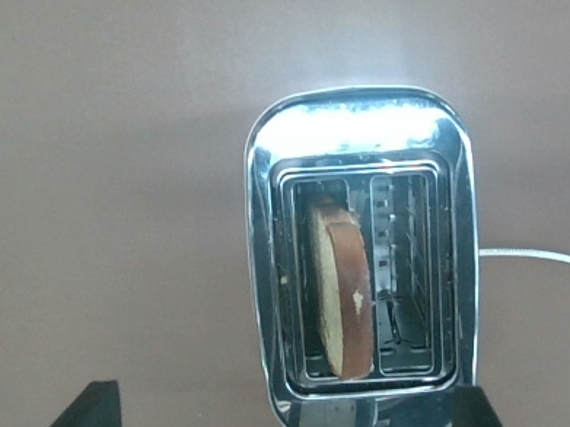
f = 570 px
[INFO] dist the spot at <137, 191> to the toaster at <426, 411>: 34 cm.
[INFO] dist the spot at <400, 407> to the spot at <426, 261>: 10 cm.
[INFO] dist the spot at <494, 10> to the spot at <9, 343>: 59 cm.
[INFO] dist the spot at <66, 264> to the spot at <73, 88>: 18 cm.
[INFO] lens-to-spot at <426, 261> distance: 40 cm.
